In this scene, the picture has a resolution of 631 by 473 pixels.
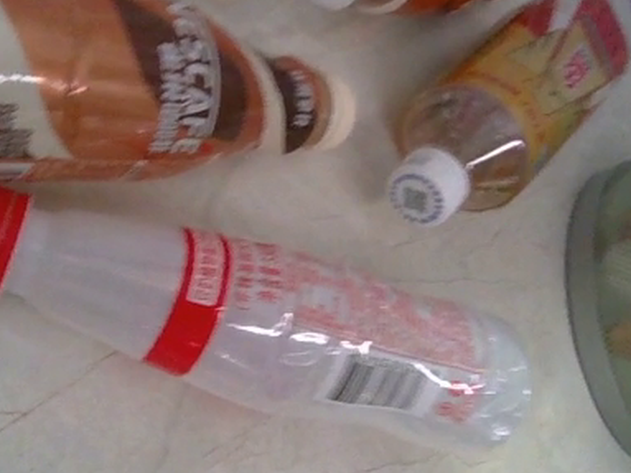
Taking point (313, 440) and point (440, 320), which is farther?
point (313, 440)

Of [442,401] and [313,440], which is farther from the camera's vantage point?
[313,440]

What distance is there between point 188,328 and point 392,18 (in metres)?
0.227

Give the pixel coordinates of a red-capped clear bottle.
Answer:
(259,323)

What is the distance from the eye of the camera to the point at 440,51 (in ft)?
1.211

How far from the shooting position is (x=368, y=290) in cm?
21.3

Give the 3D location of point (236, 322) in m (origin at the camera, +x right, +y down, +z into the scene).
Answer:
(-0.023, 0.025, 0.187)

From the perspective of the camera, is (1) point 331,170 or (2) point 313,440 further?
(1) point 331,170

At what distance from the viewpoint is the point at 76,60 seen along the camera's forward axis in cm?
15.5

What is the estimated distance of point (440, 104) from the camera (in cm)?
29.2

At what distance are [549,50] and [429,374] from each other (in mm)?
179

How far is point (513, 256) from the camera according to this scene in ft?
1.217

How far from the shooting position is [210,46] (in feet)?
0.621

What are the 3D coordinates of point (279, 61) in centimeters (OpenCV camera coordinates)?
(-1.3, -6.2, 23.5)

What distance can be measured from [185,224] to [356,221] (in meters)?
0.089

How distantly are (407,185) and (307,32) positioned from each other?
0.289ft

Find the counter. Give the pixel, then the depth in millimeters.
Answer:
(14,426), 182 millimeters

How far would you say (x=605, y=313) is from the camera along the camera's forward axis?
380 mm

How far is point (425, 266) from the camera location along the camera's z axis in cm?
32.0
